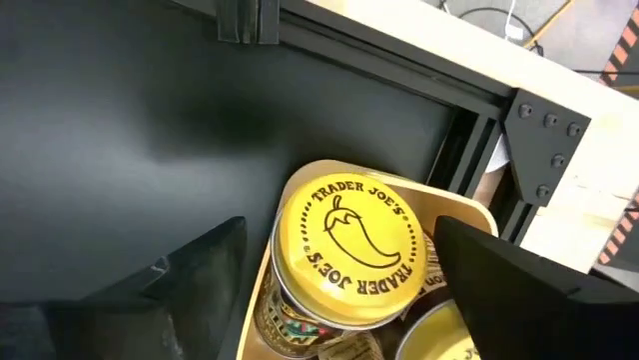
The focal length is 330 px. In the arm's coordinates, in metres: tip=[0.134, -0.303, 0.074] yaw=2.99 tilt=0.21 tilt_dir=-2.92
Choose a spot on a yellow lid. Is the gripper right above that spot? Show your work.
Yellow lid: at (351, 256)
Spot straight below the gripper: (348, 233)
Offset right in the picture ≈ -0.004 m
Offset up in the picture ≈ 0.001 m
Picture right, in the arm's axes = (cos(yaw), sin(yaw)) = (cos(2.99), sin(2.99)) = (-0.989, 0.151)
Picture up, in the arm's axes = (-sin(yaw), cos(yaw)) = (-0.151, -0.989)
Move = offset right × picture right + offset up × picture up = -0.004 × (-0.989, 0.151) + 0.001 × (-0.151, -0.989) = (0.004, -0.002) m
New position = tip + move = (0.134, -0.303) + (0.004, -0.002) = (0.138, -0.305) m
Distance to move = √(0.004² + (-0.002)²) = 0.004 m
Lined up (within 0.02 m)? 0.004 < 0.02, so yes
